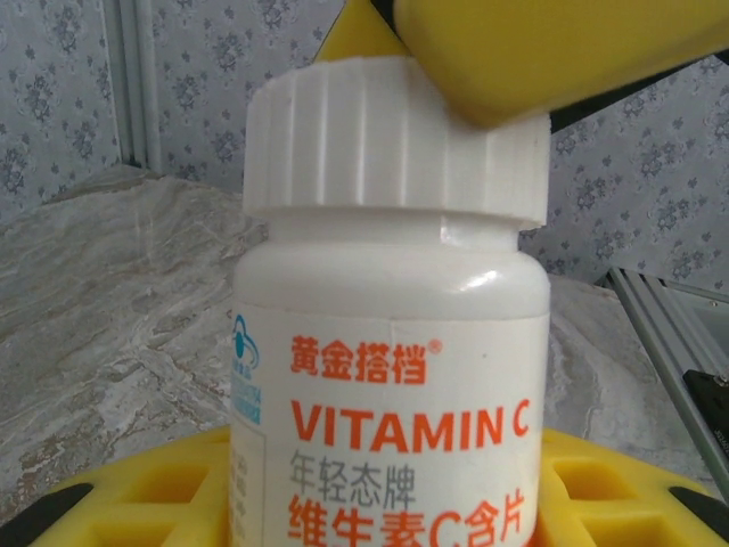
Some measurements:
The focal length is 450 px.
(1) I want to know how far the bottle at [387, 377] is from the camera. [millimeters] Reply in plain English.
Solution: Looking through the camera, the bottle at [387, 377] is about 50 mm away.
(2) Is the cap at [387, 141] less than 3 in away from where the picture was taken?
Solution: Yes
